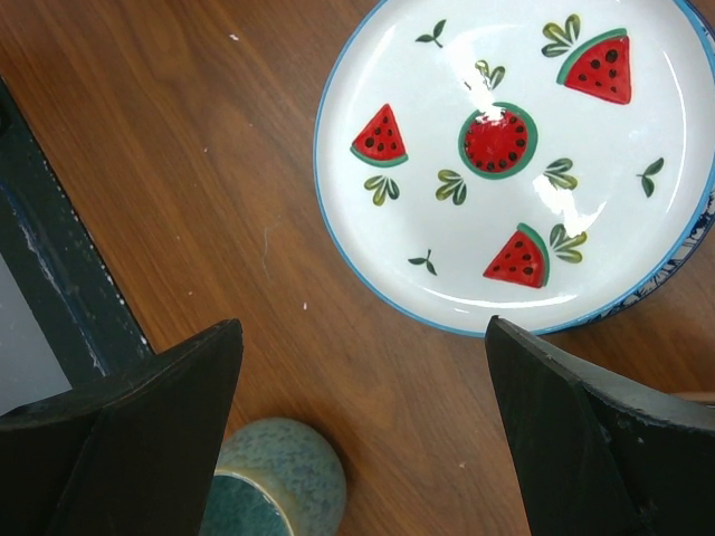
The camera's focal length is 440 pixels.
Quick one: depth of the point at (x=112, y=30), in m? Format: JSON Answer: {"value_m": 0.373}
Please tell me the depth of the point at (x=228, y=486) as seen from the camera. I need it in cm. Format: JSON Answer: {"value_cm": 34.5}
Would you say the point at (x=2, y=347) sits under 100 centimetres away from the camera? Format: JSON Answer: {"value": true}
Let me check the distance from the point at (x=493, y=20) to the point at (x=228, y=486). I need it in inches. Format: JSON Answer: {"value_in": 14.5}
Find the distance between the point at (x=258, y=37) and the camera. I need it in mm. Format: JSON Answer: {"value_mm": 327}
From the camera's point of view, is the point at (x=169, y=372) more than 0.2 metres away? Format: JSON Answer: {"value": false}
